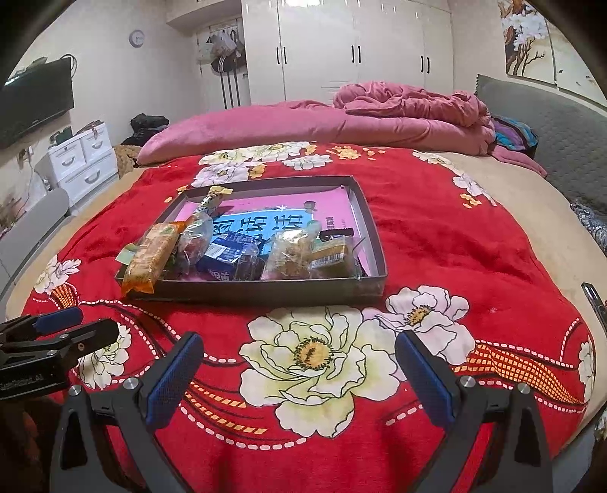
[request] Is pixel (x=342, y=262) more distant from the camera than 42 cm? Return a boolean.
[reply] false
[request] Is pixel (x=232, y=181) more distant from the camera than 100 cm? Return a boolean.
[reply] false
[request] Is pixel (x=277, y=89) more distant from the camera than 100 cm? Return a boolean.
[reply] true
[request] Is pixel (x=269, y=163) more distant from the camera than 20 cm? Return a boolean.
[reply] true
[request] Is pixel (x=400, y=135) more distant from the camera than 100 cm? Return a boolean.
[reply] false
